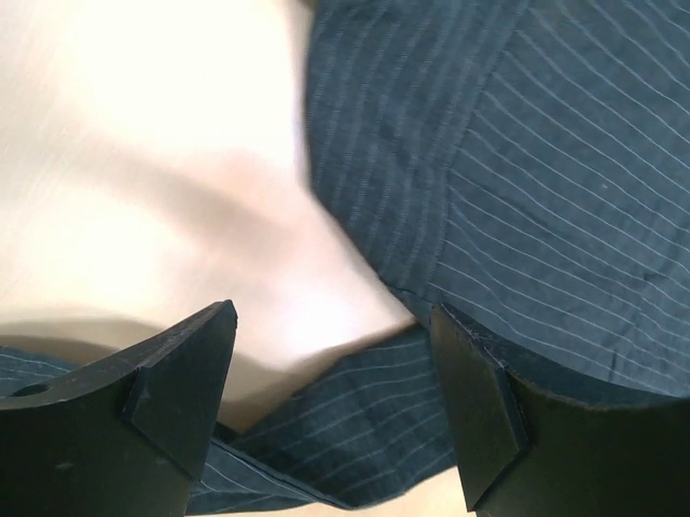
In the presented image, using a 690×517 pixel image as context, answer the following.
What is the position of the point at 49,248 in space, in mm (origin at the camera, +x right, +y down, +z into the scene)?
(-140, -8, 195)

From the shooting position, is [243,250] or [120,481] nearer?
[120,481]

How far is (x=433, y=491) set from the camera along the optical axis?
29.9 centimetres

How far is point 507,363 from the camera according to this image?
8.9cm

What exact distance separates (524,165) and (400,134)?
0.081 m

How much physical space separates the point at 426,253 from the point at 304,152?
0.269 ft

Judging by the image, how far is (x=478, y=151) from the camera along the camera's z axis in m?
0.233

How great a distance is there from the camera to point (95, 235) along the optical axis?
19.9 centimetres

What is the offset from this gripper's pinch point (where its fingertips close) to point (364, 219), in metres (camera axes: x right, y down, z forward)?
(0.015, -0.040, 0.068)

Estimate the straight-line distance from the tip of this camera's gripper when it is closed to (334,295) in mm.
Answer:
91

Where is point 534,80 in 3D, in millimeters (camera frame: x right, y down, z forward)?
(103, -102, 231)

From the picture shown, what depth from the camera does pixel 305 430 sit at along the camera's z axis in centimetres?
22.4

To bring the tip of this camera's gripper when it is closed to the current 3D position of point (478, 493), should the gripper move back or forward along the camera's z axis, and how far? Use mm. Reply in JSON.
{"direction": "back", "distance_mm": 49}

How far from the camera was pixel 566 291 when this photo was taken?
0.272m

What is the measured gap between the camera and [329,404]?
23.1 cm

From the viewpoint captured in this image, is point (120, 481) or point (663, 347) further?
point (663, 347)

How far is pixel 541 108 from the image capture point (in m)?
0.237

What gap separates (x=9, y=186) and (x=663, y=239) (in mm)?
386

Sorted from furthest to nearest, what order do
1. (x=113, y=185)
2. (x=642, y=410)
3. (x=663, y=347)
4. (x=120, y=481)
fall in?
(x=663, y=347) > (x=113, y=185) > (x=120, y=481) > (x=642, y=410)

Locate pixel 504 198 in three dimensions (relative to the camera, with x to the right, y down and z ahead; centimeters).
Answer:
(9.1, -3.8, 24.5)

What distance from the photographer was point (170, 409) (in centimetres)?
9.8

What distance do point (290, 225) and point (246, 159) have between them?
0.040 meters

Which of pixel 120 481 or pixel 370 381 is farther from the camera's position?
pixel 370 381

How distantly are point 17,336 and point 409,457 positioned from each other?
21.6 cm

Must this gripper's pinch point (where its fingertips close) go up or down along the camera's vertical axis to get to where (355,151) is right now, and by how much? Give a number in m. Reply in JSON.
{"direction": "up", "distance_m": 0.073}

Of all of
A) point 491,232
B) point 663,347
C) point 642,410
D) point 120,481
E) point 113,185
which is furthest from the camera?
point 663,347

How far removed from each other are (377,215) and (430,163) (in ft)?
0.136
